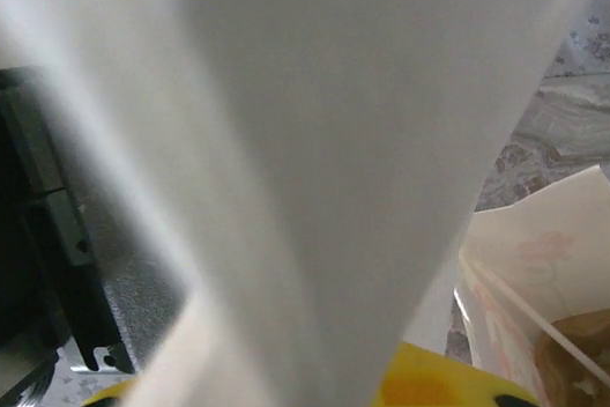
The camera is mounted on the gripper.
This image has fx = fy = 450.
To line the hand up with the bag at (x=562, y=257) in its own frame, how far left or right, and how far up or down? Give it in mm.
196 right and 128 down
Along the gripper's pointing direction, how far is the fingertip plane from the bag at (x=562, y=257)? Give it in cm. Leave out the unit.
21.1
